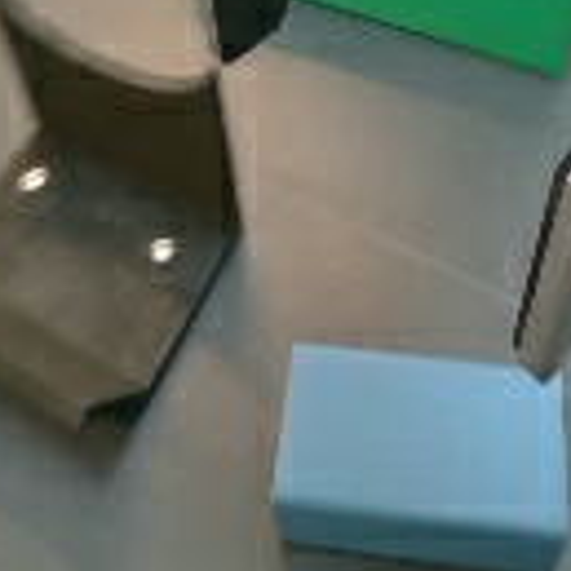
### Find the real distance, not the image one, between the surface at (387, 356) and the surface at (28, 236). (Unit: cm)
17.7 cm

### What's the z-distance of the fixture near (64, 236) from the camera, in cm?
32.8 cm

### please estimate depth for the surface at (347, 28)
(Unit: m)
0.390 m

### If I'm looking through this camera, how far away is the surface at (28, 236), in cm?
33.0 cm

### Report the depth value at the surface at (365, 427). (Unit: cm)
24.4 cm

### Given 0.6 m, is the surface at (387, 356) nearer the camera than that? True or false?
True

